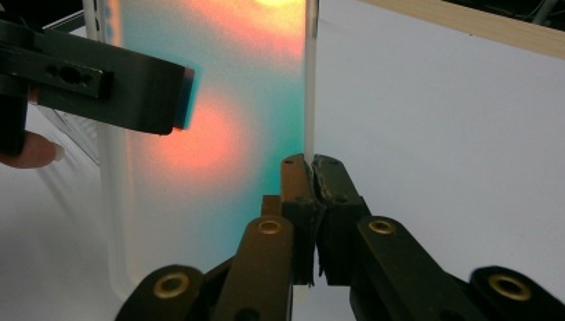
- What's the depth to point (263, 36)? A rough figure will do.
- roughly 108 mm
- Which object has the greater depth, point (158, 69) or point (101, 201)?
- point (101, 201)
- How much farther off is point (468, 65) than point (7, 56)? A rough figure will do.
- roughly 206 mm
- Could you estimate how far point (86, 270) is from the camera? A rough figure will do.
- roughly 195 mm
- Let me know the depth of point (433, 235). A rough figure will do.
- roughly 189 mm
